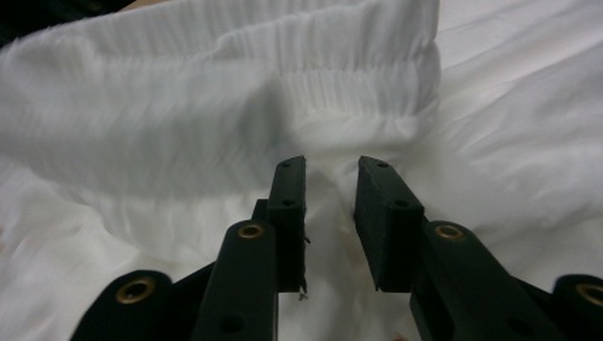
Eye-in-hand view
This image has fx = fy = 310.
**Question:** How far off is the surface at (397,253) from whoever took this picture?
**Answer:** about 76 mm

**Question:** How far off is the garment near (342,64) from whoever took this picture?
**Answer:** about 139 mm

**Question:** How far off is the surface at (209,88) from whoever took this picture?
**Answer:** about 154 mm

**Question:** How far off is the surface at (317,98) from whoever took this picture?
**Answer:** about 152 mm

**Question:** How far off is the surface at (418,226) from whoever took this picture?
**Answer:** about 74 mm

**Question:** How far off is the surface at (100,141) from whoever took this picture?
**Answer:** about 167 mm

